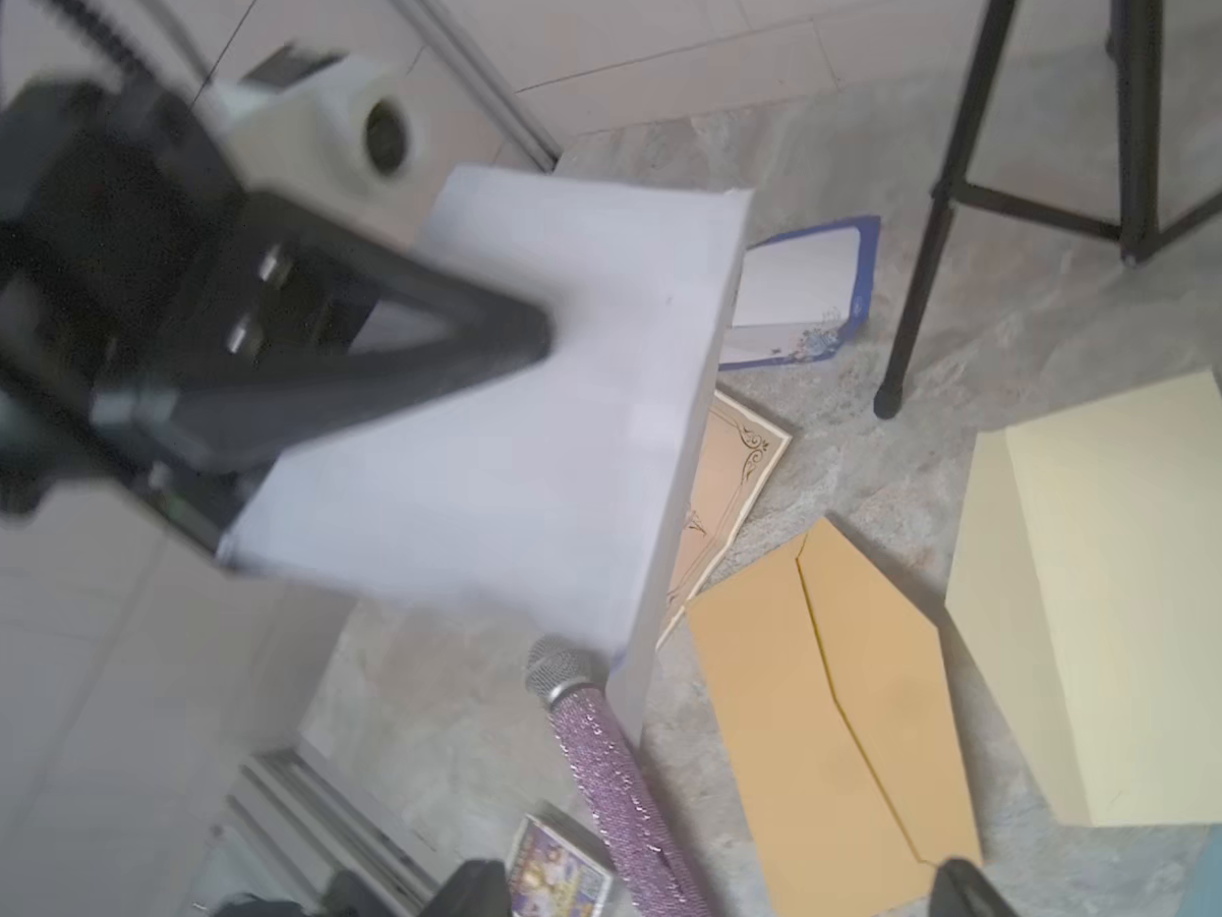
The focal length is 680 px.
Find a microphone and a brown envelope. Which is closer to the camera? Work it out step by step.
Microphone: pixel (567, 671), depth: about 50.9 cm
Brown envelope: pixel (817, 645), depth: about 46.1 cm
Comparison: 46.1 < 50.9
Closer to the camera: brown envelope
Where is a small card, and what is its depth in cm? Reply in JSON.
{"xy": [560, 882], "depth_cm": 47.8}
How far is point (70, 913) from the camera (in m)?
0.634
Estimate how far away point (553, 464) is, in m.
0.162
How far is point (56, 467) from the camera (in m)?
0.157
